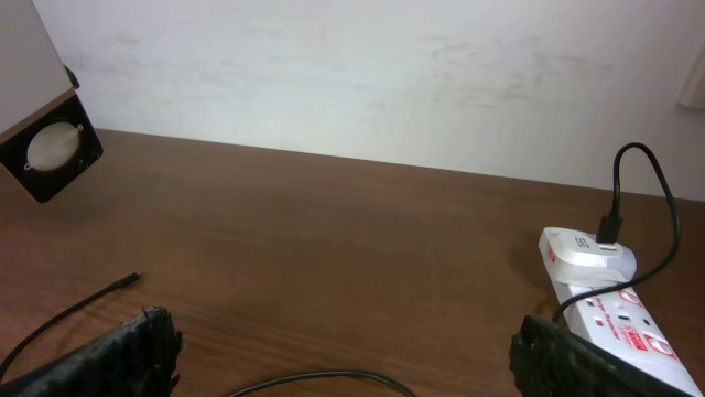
Pixel 91,344 lies at roughly 7 cm from the camera.
Compared with pixel 589,302, pixel 425,146 is farther from the lens by 29 cm.
The estimated depth of pixel 498,105 from the camera is 55 cm.
Pixel 411,96 has a depth from the camera of 57 cm.
The scene depth at pixel 517,258 is 40 cm.
